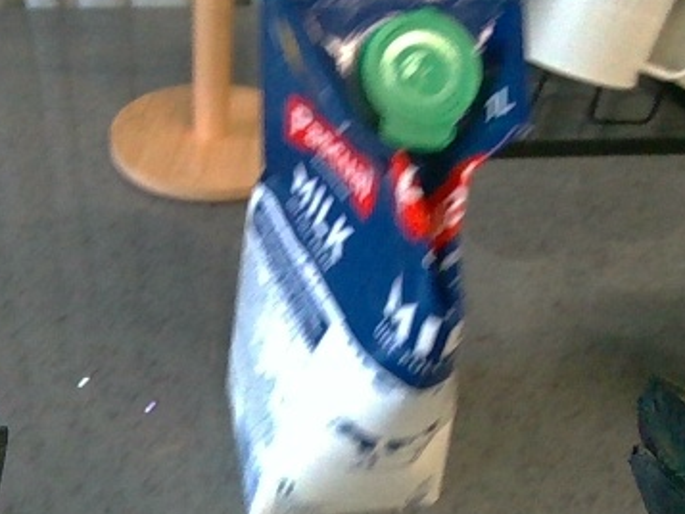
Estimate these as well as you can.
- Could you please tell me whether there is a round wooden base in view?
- Yes, there is.
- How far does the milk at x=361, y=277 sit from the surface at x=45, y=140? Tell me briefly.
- approx 0.333 meters
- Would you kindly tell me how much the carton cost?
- I'm sorry, but I can't tell its price from the photo.
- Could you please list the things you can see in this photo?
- A carton, a wooden stand, white crockery, a dark rack
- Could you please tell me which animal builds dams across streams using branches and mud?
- Beavers build dams across streams using branches and mud.
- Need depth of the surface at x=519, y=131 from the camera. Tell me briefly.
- I'd say 0.190 meters.
